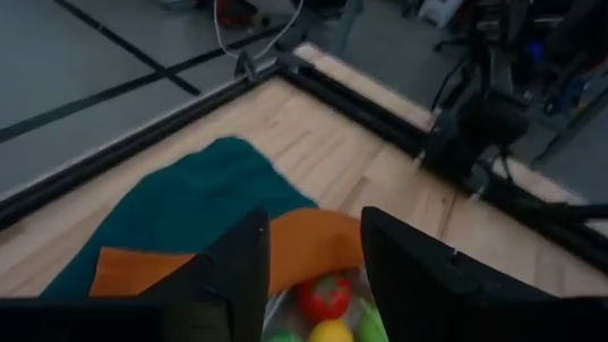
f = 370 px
Question: Can you tell how far point (145, 179) is from the camera?
Answer: 43.6 cm.

Question: Compute the depth of point (14, 275) in camera coordinates.
Answer: Roughly 32.6 cm.

Question: How far is point (352, 125) from where the picture was taken?
Answer: Maybe 67.7 cm.

Question: please estimate depth for point (376, 271)
Answer: Looks like 9.3 cm.

Question: what depth is point (454, 53) at
Answer: Estimated at 379.3 cm.

Question: Camera-to-point (342, 46) range?
Answer: Its depth is about 266.8 cm.

Question: What distance separates point (174, 33) from the camera?
Answer: Roughly 242.9 cm from the viewpoint.

Question: What is the true 3D distance from point (376, 271) to point (174, 33)?
Answer: Close to 268.3 cm.

